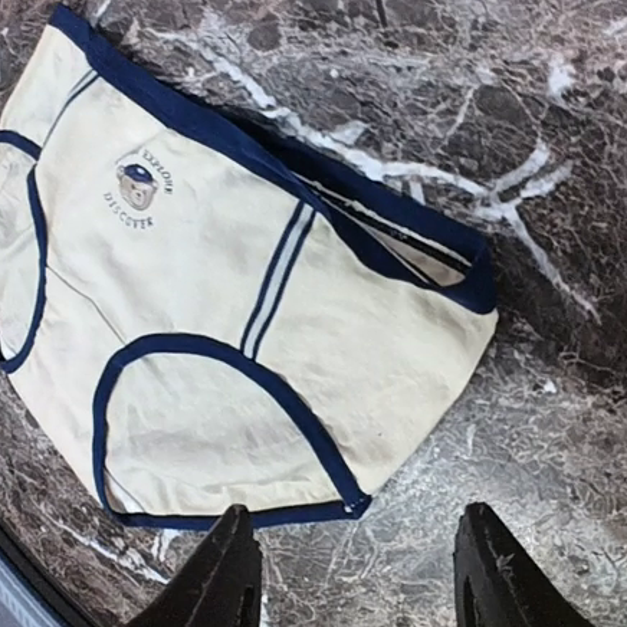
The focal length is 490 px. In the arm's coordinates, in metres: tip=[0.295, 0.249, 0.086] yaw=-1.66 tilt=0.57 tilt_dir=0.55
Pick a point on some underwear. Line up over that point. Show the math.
Underwear: pixel (217, 299)
Going straight down, the gripper lands at: (435, 449)
Error right in the image: about -0.087 m
Error up in the image: about 0.052 m
Image right, in the arm's axes = (cos(yaw), sin(yaw)) = (cos(-1.66), sin(-1.66)) = (-0.089, -0.996)
Image up, in the arm's axes = (-sin(yaw), cos(yaw)) = (0.996, -0.089)
Move = error right * image right + error up * image up = -0.087 * (-0.089, -0.996) + 0.052 * (0.996, -0.089) = (0.060, 0.082) m
New position = tip + move = (0.295, 0.249) + (0.060, 0.082) = (0.355, 0.331) m
Distance to move = sqrt(0.060^2 + 0.082^2) = 0.102 m
Already lined up (within 0.02 m)? 0.102 >= 0.02, so no
